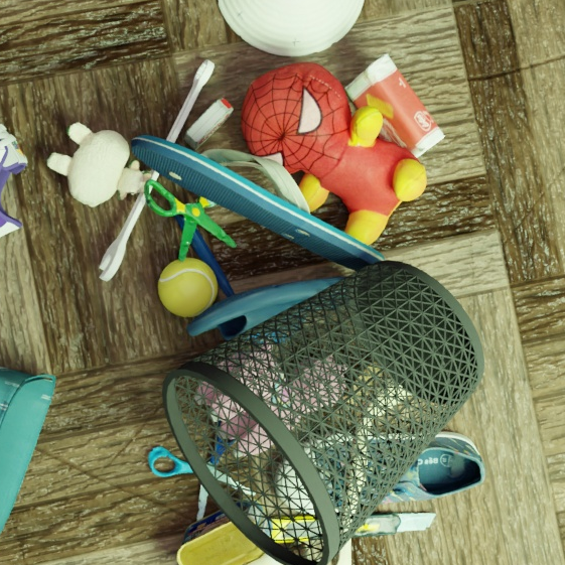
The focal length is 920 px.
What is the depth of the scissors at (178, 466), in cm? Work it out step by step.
Edges: (226, 438), (197, 520)
Actual span across the line of sight ≈ 9.8 cm
Span in the image = sqrt((226 - 197)^2 + (520 - 438)^2) = 87 px
Depth = focal length * actual span / span in the image = 920 * 9.8 / 87 = 103.6 cm
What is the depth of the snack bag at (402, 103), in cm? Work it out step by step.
Edges: (363, 70), (427, 151)
Actual span across the line of sight ≈ 11.4 cm
Span in the image = sqrt((427 - 363)^2 + (151 - 70)^2) = 103 px
Depth = focal length * actual span / span in the image = 920 * 11.4 / 103 = 101.8 cm
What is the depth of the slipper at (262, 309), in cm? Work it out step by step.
Edges: (187, 331), (340, 277)
Actual span across the line of sight ≈ 17.3 cm
Span in the image = sqrt((340 - 187)^2 + (331 - 277)^2) = 162 px
Depth = focal length * actual span / span in the image = 920 * 17.3 / 162 = 98.2 cm
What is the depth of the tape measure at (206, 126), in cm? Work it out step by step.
Edges: (229, 102), (187, 144)
Actual span across the line of sight ≈ 6.6 cm
Span in the image = sqrt((229 - 187)^2 + (144 - 102)^2) = 59 px
Depth = focal length * actual span / span in the image = 920 * 6.6 / 59 = 102.9 cm
